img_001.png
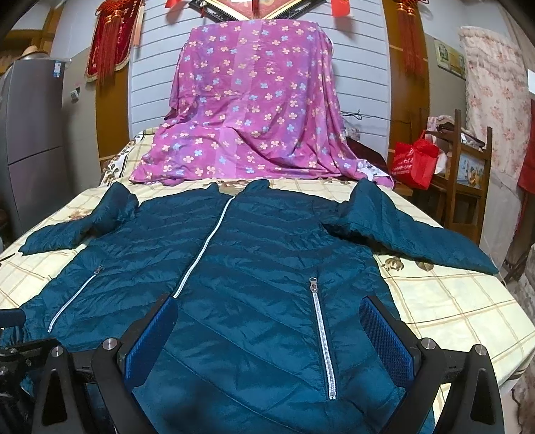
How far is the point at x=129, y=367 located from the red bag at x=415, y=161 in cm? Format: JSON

{"value_cm": 134.0}

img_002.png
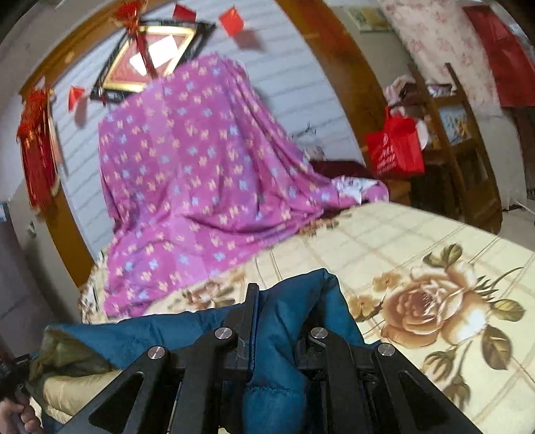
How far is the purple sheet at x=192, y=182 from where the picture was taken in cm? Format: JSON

{"value_cm": 95.1}

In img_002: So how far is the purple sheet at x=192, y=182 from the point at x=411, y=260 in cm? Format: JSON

{"value_cm": 89.6}

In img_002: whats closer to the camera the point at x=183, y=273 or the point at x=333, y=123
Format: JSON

{"value": "point at x=183, y=273"}

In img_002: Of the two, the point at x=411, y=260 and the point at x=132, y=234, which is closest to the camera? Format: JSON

{"value": "point at x=411, y=260"}

